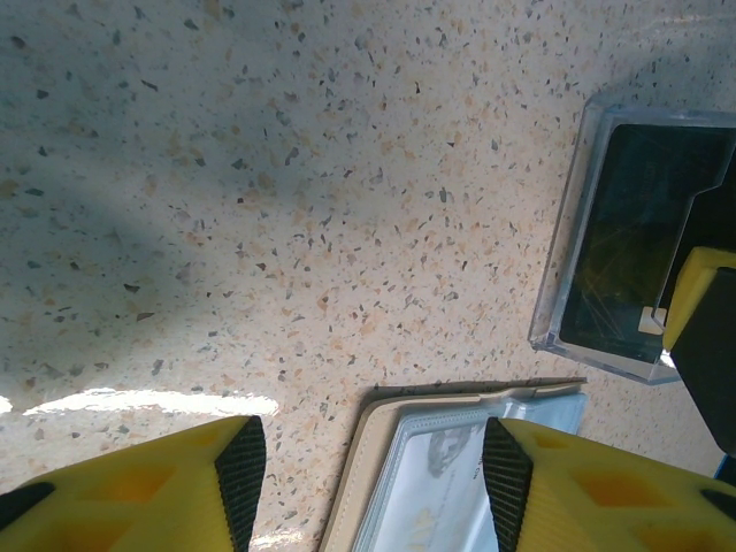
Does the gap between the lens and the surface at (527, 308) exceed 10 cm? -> Yes
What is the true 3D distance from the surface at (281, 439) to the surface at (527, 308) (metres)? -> About 0.116 m apart.
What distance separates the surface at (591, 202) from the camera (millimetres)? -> 185 mm or so.
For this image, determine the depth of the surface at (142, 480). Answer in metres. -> About 0.069 m from the camera.
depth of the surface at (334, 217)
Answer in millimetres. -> 125 mm.
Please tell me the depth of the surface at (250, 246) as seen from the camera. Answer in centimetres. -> 11.4 cm or so.
